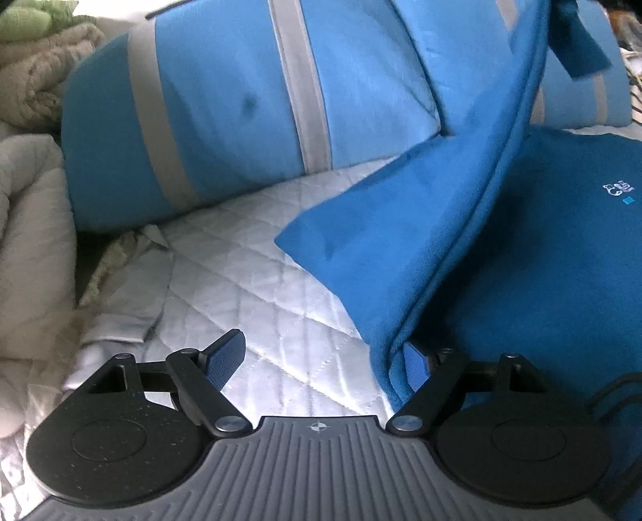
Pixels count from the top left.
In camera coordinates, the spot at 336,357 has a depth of 18.5cm.
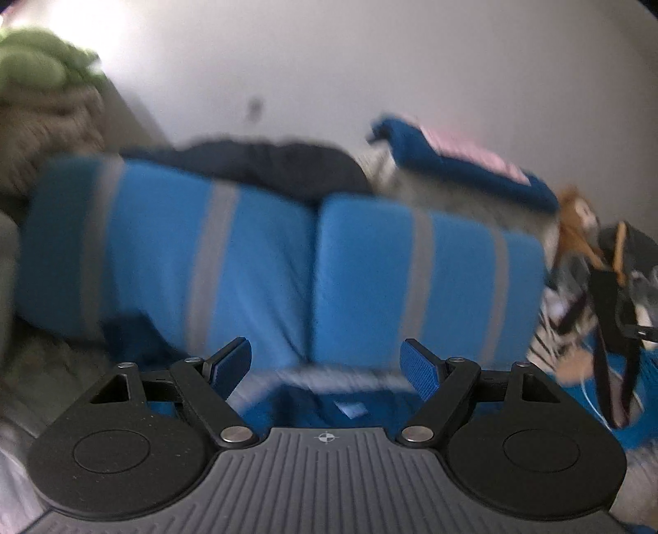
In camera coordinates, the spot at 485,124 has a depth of 81.4cm.
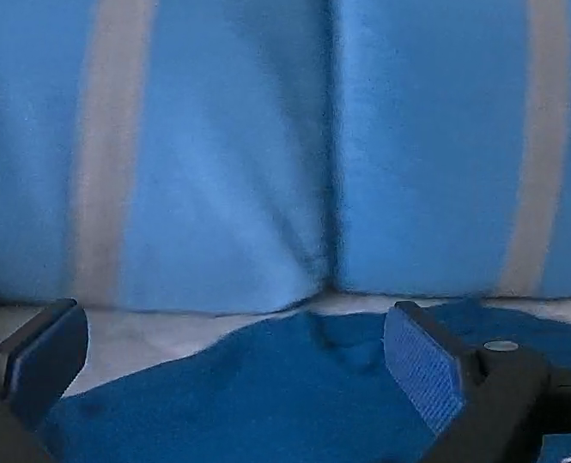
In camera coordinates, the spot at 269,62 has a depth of 48.1cm.
